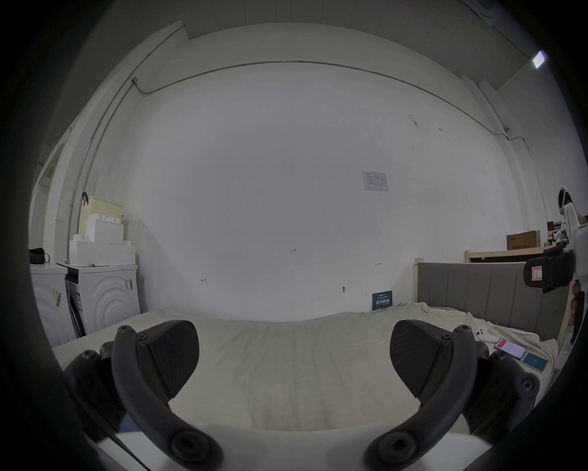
<question>depth from camera for the point at x=193, y=355
Report lengths in cm.</question>
<answer>Roughly 7.0 centimeters from the viewpoint.</answer>
<question>Quick one: depth of the point at x=315, y=224, in cm?</question>
<answer>It's roughly 118.0 centimeters from the lens.</answer>
<question>How far is the point at x=142, y=244 away from the point at x=315, y=224, in cm?</question>
<answer>Roughly 145.1 centimeters in a straight line.</answer>
<question>Find the distance between the point at x=375, y=168 and the camera. Report lengths in cm.</question>
<answer>Around 125.3 centimeters.</answer>
<question>Estimate the camera's range to the point at x=378, y=288. Report lengths in cm.</question>
<answer>Looks like 114.7 centimeters.</answer>
